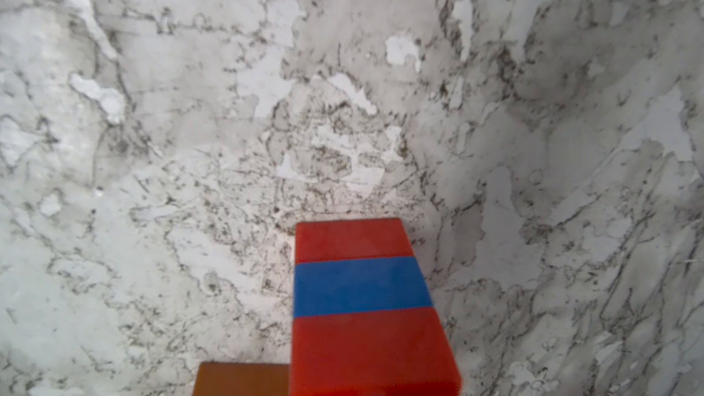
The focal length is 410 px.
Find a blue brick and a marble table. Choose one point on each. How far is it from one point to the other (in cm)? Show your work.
Blue brick: at (360, 286), depth ≈ 9.6 cm
Marble table: at (86, 128), depth ≈ 9.8 cm
Offset in the image plane ≈ 7.4 cm
Depth offset = 9.8 - 9.6 = 0.2 cm
Straight-line distance = √(offset in the image plane² + depth offset²) = √(7.4² + 0.2²) = 7.4 cm
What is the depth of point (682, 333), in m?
0.175
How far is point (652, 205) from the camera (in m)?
0.139
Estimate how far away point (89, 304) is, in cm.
12.1
